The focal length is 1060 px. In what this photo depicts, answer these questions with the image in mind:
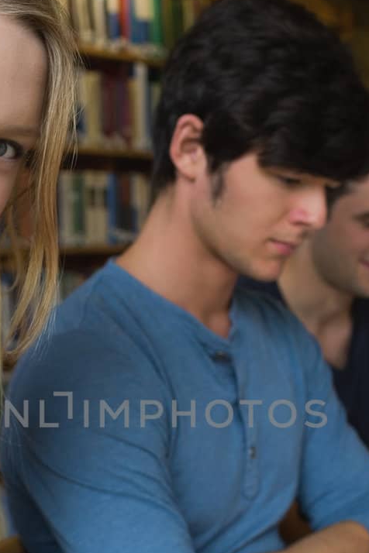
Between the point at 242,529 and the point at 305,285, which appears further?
the point at 305,285

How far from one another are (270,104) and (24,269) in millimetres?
550

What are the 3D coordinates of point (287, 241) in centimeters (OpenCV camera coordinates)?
(15, -5, 158)

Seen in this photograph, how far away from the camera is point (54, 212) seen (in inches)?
42.0

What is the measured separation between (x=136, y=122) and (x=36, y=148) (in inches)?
119

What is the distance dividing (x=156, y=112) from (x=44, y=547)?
74 cm

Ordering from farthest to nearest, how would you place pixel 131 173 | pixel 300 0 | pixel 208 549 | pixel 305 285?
pixel 131 173 → pixel 300 0 → pixel 305 285 → pixel 208 549

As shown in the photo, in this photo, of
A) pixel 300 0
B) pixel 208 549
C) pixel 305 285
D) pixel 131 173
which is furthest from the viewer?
pixel 131 173

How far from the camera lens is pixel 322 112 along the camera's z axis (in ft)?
4.99

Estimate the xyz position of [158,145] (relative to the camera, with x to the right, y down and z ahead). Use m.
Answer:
(-0.04, -0.20, 1.71)

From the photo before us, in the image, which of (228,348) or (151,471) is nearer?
(151,471)

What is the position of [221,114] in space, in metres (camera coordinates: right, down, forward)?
(0.05, -0.23, 1.55)

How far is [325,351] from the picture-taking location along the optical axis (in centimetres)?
213

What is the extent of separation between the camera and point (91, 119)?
3.78 m

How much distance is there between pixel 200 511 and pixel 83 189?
248 centimetres

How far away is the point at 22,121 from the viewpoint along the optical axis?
0.92 meters

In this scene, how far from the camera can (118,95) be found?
3.91m

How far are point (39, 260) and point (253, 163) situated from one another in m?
0.55

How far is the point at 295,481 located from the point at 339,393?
52 centimetres

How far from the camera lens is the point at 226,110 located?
1.54 metres

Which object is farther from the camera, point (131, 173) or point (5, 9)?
point (131, 173)

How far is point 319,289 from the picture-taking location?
2.17m

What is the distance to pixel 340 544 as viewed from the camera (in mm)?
1451
